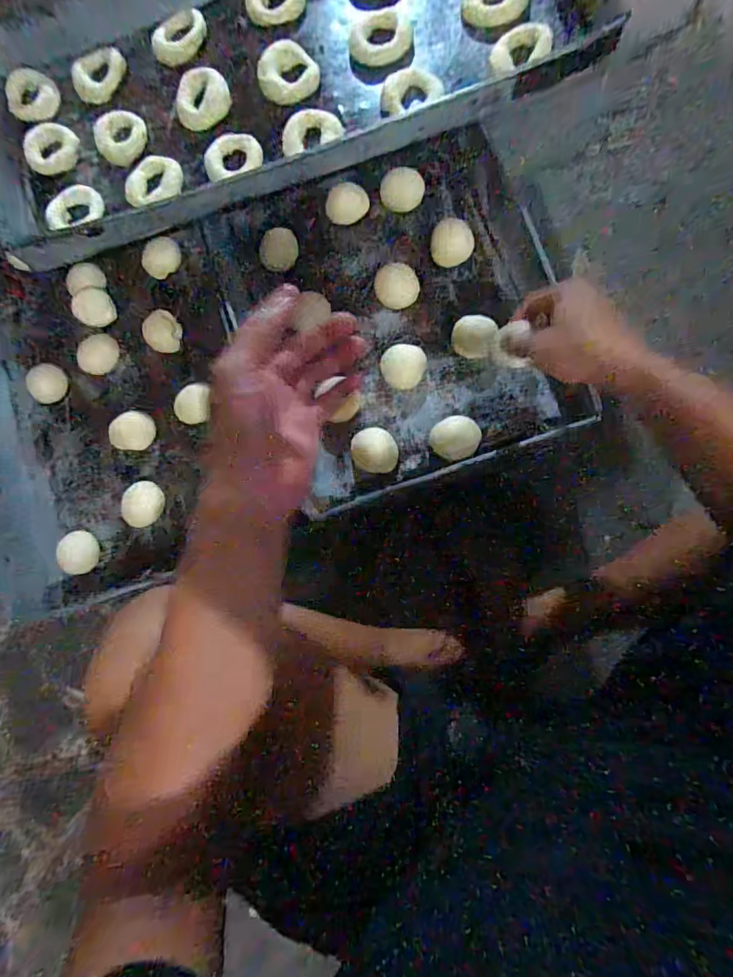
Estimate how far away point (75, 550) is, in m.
0.64
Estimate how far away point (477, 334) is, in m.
0.61
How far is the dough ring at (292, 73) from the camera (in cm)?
65.0
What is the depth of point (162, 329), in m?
0.68
